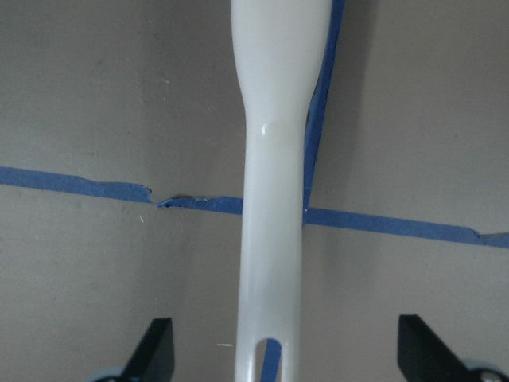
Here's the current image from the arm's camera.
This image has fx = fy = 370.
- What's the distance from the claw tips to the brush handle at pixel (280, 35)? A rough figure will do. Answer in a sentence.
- From the fingertips, the distance to the brush handle at pixel (280, 35) comes to 5 in.
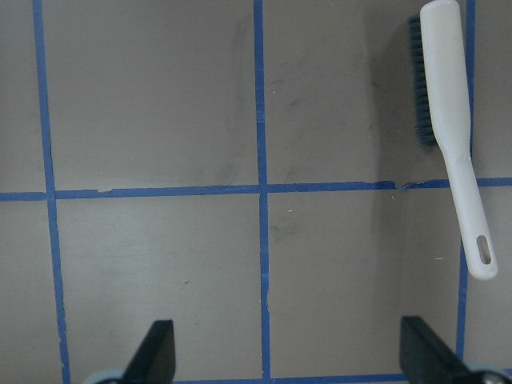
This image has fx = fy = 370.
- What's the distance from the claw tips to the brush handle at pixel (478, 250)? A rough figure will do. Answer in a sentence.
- From the fingertips, the distance to the brush handle at pixel (478, 250) comes to 11 in.
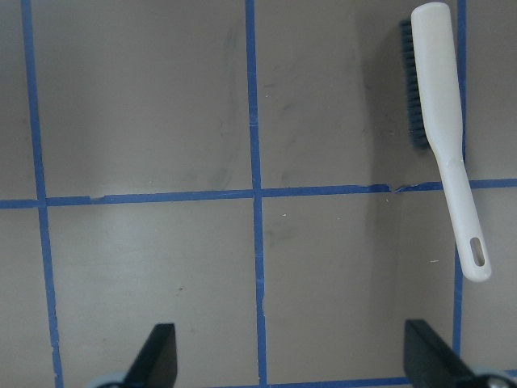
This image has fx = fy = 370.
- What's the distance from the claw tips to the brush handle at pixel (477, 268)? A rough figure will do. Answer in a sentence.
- From the fingertips, the distance to the brush handle at pixel (477, 268) comes to 11 in.
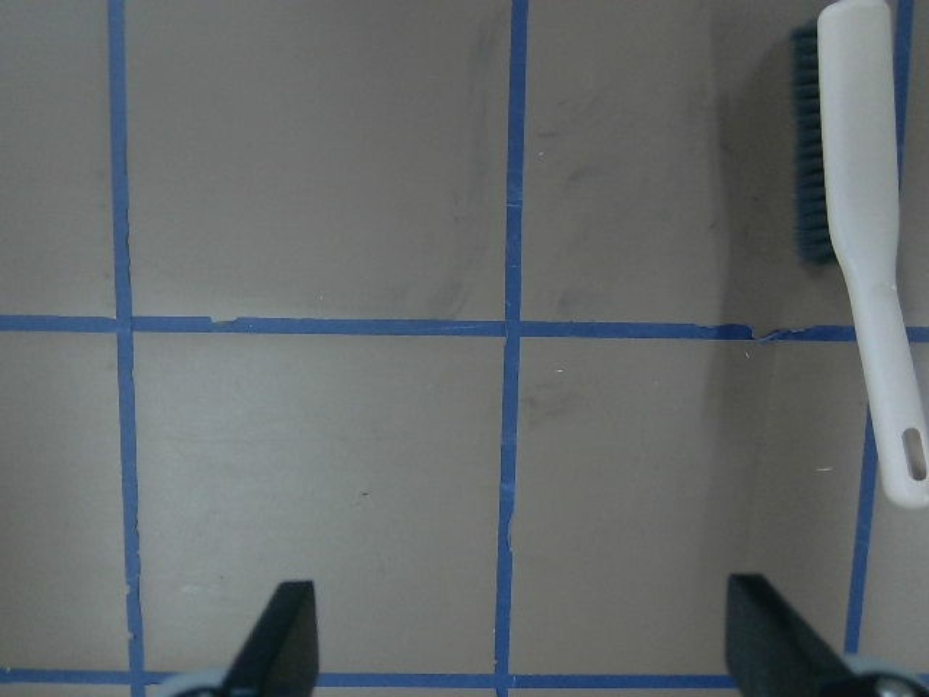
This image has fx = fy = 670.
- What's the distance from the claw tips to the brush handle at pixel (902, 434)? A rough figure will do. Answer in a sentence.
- From the fingertips, the distance to the brush handle at pixel (902, 434) comes to 11 in.
